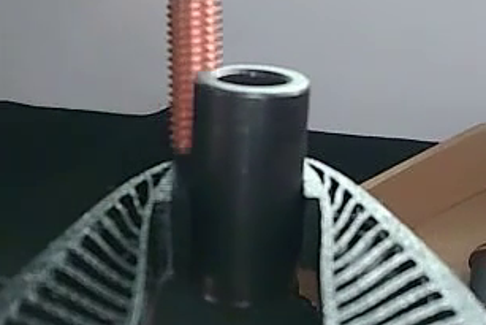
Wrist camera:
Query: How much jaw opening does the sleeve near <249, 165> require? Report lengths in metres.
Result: 0.022
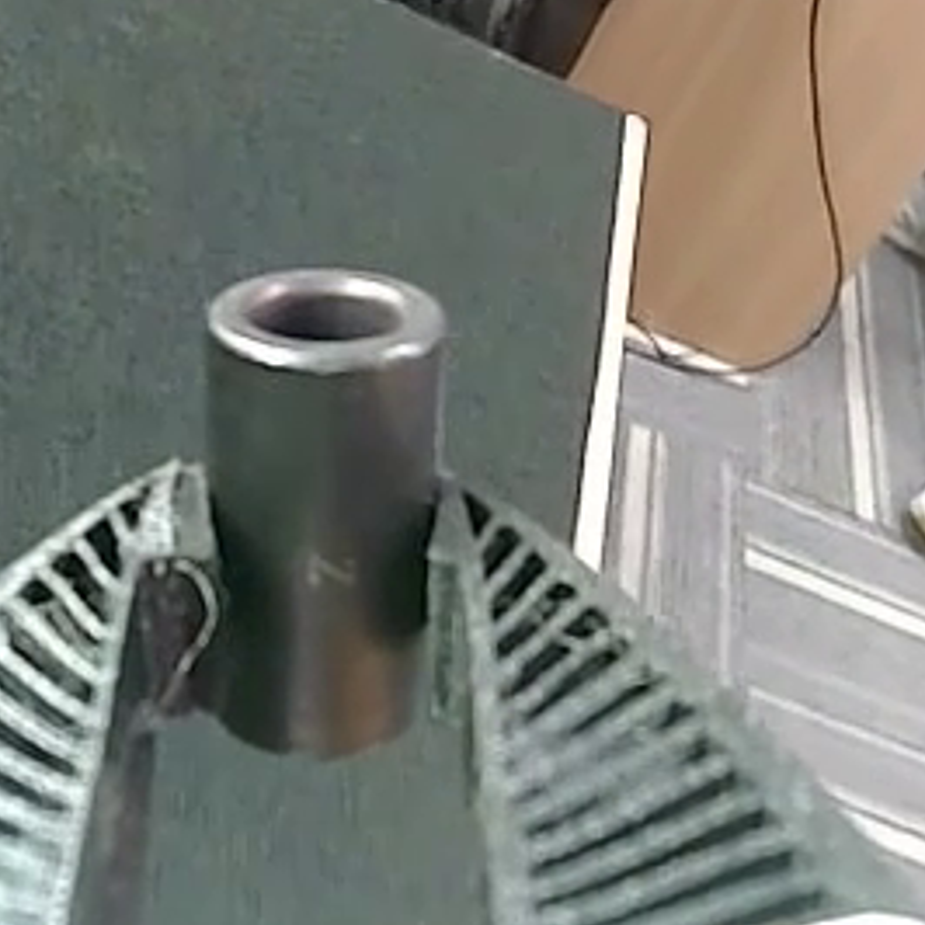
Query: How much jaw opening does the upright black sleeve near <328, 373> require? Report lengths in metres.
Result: 0.018
